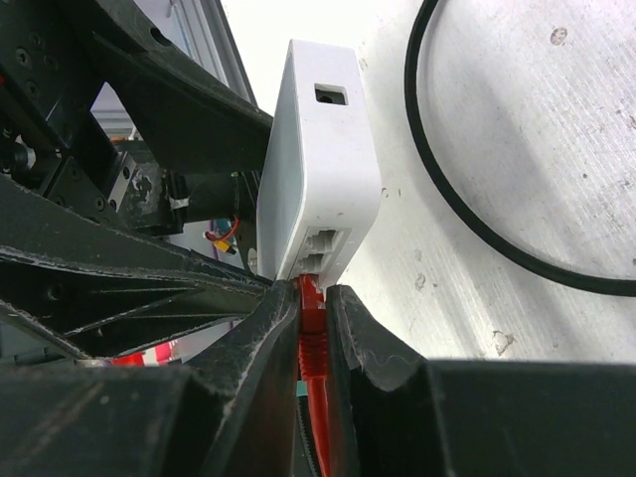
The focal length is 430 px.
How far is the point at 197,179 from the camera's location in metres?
0.421

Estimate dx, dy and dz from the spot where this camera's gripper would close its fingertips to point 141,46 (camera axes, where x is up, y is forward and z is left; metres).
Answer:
(0.091, 0.014, 0.065)

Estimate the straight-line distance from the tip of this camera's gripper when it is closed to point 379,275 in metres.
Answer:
0.151

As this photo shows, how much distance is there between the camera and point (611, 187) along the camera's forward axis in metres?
0.167

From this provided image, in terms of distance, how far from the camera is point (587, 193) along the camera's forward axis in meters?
0.175

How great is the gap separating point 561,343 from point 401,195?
0.119m

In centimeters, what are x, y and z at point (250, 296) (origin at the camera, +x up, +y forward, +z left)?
(-2.1, 15.3, 2.4)

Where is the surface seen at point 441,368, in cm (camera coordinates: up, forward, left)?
(-1.0, 3.3, -0.9)

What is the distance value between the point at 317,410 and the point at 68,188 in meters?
0.118

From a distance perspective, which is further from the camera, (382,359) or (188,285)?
(188,285)

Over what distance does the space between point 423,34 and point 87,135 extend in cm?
17.5

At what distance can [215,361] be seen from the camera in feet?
0.258

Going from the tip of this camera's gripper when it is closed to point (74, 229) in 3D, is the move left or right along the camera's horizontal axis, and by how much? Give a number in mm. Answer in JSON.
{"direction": "left", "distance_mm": 66}

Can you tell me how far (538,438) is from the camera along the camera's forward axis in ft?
0.096

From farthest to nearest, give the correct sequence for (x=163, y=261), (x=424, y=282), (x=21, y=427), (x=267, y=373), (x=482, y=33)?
(x=424, y=282), (x=482, y=33), (x=163, y=261), (x=267, y=373), (x=21, y=427)

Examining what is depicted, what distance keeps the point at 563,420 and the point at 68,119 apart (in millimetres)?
177

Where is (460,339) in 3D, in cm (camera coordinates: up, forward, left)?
(-5.7, 24.2, -8.0)

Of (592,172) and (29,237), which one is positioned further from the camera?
(592,172)

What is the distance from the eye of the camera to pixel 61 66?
154mm

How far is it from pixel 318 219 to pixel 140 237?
0.185 ft

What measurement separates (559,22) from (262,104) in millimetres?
277

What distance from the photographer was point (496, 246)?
0.687ft

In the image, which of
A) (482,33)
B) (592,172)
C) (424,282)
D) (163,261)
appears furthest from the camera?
(424,282)

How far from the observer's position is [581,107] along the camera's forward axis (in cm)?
17.2

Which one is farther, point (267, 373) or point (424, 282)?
point (424, 282)

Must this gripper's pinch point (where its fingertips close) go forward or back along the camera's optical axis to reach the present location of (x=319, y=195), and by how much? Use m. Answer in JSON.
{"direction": "back", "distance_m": 0.032}

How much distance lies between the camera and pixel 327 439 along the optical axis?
0.416 feet
